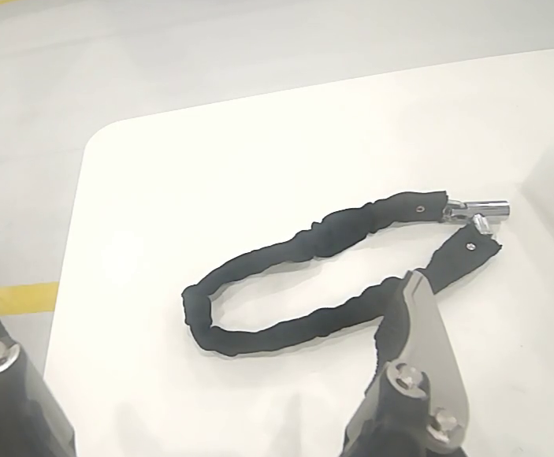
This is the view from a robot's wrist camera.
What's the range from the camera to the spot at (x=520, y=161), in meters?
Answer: 0.428 meters
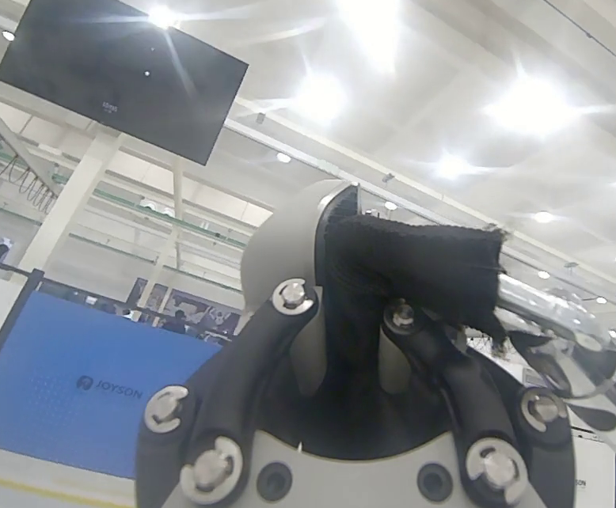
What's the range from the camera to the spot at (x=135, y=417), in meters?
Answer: 2.727 meters
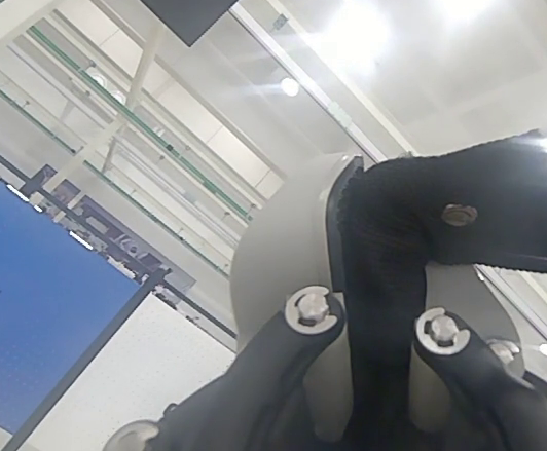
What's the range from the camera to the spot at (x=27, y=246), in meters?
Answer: 2.824 meters
